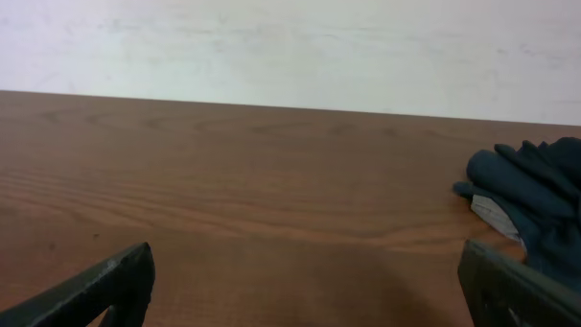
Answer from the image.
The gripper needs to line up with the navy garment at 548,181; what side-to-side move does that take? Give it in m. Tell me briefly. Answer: Estimate: 0.268 m to the right.
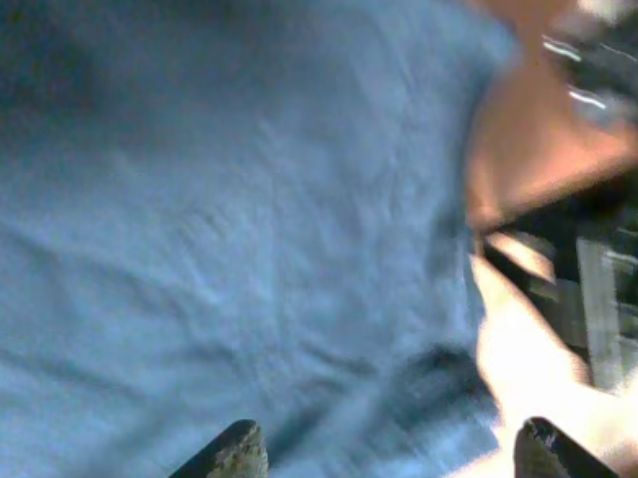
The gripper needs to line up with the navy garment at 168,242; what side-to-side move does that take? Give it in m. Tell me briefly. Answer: Estimate: 0.087 m to the left.
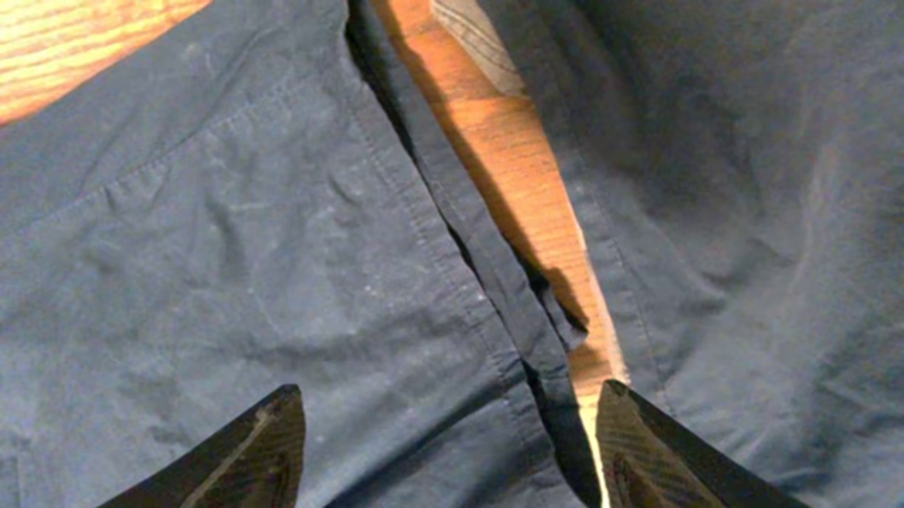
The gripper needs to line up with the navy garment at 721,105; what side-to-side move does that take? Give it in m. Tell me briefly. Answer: Estimate: 0.105 m to the right.
